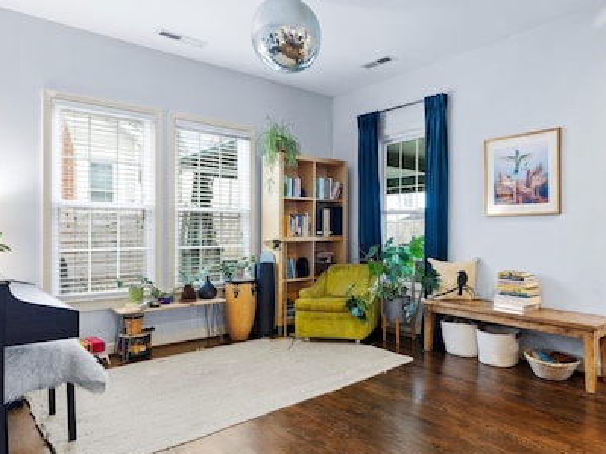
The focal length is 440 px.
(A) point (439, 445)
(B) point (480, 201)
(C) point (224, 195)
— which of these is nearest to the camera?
(A) point (439, 445)

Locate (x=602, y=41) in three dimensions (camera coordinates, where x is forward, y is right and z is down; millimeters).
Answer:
(3066, 2270, -1412)

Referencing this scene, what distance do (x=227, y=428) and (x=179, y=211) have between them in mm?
2569

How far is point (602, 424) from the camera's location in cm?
233

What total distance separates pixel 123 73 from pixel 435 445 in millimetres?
4039

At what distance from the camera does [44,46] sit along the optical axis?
13.3ft

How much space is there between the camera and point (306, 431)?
2.53m

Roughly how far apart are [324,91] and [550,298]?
141 inches

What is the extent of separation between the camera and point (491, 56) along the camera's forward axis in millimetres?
3872

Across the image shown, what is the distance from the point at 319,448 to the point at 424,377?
4.21 feet

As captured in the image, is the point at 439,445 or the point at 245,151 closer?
the point at 439,445

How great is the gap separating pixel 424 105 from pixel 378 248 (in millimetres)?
1600

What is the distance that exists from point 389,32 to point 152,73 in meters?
2.30

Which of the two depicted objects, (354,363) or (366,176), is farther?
(366,176)

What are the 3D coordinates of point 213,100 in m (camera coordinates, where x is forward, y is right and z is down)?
(4.88, -0.90, -1.33)

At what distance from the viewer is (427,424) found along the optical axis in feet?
8.24

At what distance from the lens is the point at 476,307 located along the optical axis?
3570 mm

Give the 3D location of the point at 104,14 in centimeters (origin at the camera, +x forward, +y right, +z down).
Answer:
(383, -154, -169)

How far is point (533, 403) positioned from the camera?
8.86 feet

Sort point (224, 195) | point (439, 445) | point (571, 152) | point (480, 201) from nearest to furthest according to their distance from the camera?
point (439, 445)
point (571, 152)
point (480, 201)
point (224, 195)

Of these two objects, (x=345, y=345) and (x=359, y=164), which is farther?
(x=359, y=164)

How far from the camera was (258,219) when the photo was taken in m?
5.18

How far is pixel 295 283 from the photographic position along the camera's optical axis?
508 centimetres
